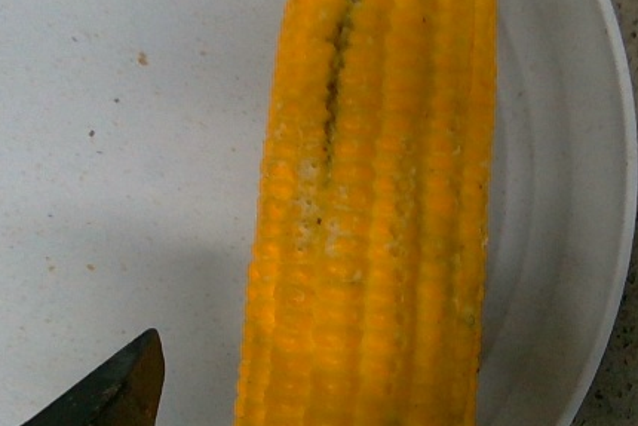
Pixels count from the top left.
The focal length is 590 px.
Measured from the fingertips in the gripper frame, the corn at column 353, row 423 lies 0.7 centimetres to the left, 1.3 centimetres down and 0.6 centimetres back.
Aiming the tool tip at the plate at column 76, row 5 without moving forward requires 7.6 centimetres to the left and 4.1 centimetres up.
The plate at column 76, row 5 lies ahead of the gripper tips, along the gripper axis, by 7.8 centimetres.
